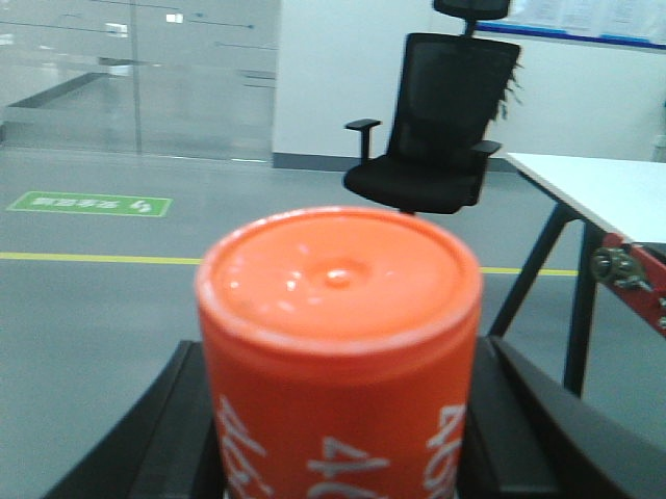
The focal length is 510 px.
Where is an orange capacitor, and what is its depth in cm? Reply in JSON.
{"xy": [339, 333], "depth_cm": 7.1}
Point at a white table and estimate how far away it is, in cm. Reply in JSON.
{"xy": [594, 176], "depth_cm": 140.1}
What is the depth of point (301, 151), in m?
3.561
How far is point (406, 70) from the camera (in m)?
2.270
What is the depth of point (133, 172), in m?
3.209
